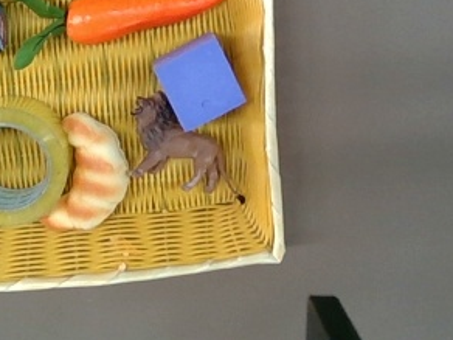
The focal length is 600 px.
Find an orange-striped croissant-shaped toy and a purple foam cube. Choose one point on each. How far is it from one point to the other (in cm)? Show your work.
Orange-striped croissant-shaped toy: pixel (89, 171), depth ≈ 55.0 cm
Purple foam cube: pixel (200, 81), depth ≈ 50.6 cm
Gap in the image plane ≈ 12.9 cm
Depth gap = 55.0 - 50.6 = 4.4 cm
Total distance = sqrt(gap in the image plane^2 + depth gap^2) = sqrt(12.9^2 + 4.4^2) = 13.6 cm
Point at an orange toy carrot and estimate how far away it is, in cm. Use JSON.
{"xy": [141, 14], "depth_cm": 52.5}
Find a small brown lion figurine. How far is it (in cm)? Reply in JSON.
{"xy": [180, 149], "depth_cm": 54.8}
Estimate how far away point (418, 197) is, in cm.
59.6
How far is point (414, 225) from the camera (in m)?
0.60
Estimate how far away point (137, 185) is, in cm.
58.5
